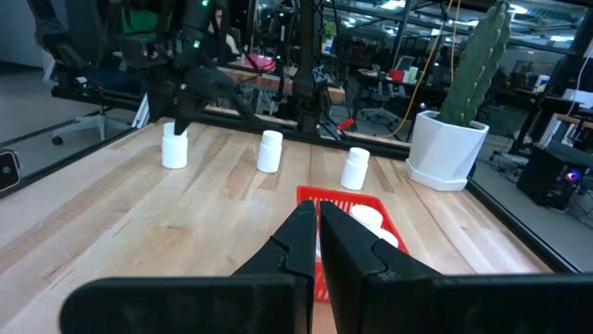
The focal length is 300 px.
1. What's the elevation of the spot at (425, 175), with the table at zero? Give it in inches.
0.8
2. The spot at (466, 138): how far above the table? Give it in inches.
4.5
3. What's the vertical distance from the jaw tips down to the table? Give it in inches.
7.2
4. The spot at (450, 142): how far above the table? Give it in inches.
3.9
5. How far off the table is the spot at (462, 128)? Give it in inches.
5.1
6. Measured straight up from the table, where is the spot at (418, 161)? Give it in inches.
1.5
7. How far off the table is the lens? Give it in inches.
9.5
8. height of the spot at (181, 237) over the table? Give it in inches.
0.0
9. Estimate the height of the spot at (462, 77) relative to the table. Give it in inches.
8.5
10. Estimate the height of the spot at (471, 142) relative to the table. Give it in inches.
4.2
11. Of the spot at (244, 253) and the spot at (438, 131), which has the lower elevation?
spot at (244, 253)
